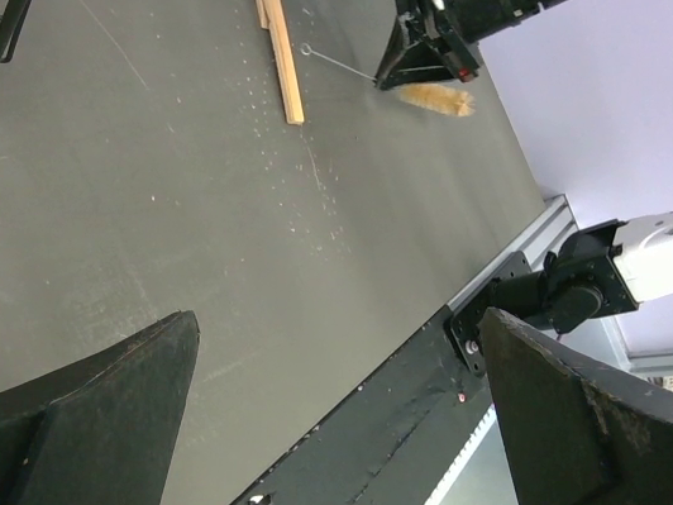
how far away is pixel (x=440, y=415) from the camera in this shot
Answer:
445 millimetres
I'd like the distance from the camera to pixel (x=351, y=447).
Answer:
370 millimetres
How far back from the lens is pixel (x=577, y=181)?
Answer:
754 millimetres
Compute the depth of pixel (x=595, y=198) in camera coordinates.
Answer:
747 millimetres
